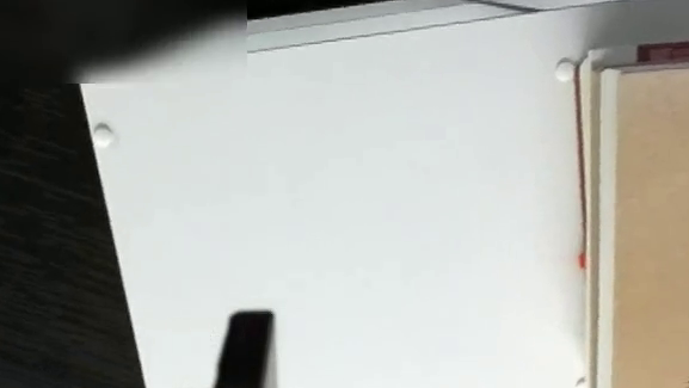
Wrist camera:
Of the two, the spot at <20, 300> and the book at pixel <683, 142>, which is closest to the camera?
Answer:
the book at pixel <683, 142>
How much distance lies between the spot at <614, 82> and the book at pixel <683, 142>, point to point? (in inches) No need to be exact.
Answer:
roughly 2 in
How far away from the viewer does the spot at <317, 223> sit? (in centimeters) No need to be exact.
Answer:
roughly 58 cm
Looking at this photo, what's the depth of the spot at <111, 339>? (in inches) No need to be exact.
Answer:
roughly 50 in
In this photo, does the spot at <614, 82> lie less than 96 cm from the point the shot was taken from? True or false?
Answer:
true
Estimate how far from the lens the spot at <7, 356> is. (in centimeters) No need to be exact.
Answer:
roughly 128 cm
